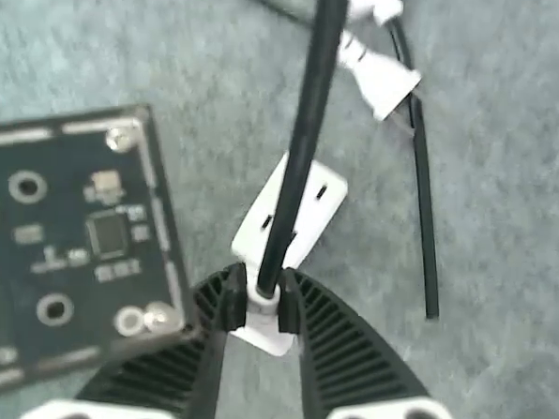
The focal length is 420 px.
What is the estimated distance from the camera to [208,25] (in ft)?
0.664

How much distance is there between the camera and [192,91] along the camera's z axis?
0.663 feet

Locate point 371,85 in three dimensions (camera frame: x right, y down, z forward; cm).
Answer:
(4.0, -5.4, 18.5)

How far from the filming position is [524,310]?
193 millimetres

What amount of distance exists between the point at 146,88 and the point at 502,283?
188 millimetres

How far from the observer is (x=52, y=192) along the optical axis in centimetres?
8.0

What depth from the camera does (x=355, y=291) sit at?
7.70 inches

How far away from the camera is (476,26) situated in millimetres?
199

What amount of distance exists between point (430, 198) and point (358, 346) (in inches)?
4.70

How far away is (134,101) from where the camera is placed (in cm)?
20.2

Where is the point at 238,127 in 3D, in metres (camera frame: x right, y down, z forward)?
(-0.019, -0.039, 0.200)

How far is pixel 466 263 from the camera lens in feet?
0.640

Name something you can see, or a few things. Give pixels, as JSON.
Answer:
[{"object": "white plug", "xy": [262, 317]}, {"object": "thick black cable", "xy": [306, 127]}, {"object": "white outlet socket", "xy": [302, 206]}]

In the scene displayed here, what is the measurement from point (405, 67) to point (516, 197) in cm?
7.8

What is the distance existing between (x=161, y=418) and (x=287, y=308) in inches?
1.99
